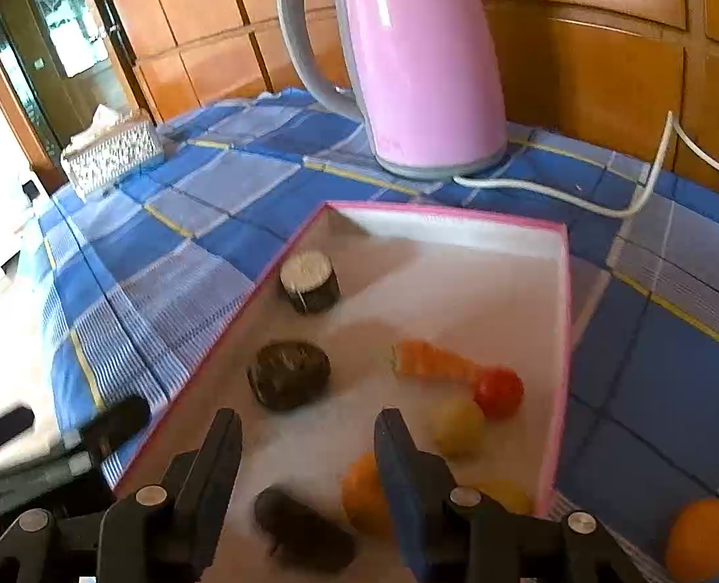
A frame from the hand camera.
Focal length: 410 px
Not the pixel distance, the real one: how far is the dark round fruit located at (288, 376) from the cut dark cylinder located at (308, 281)? [inches] No need to be exact. Format: JSON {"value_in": 3}
How far from the patterned tissue box located at (112, 154) is the yellow-green fruit located at (458, 426)? [inches] No need to be exact. Format: JSON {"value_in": 25}
Measure the straight-line distance from the pink kettle located at (415, 48) to the red tomato located at (499, 391). [inches] No need to be exact. Format: JSON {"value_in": 11}
how much deeper in the frame is the cut dark cylinder located at (308, 281) than pixel (275, 383)
[inches] No need to be exact. Format: JSON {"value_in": 2}
Find the distance between the yellow-green fruit located at (458, 426) and the camera. [inches] No need to be exact. Format: JSON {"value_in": 7}
Estimate the distance between the camera and the patterned tissue box located at (112, 154). [inches] No need to be exact. Format: JSON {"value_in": 22}
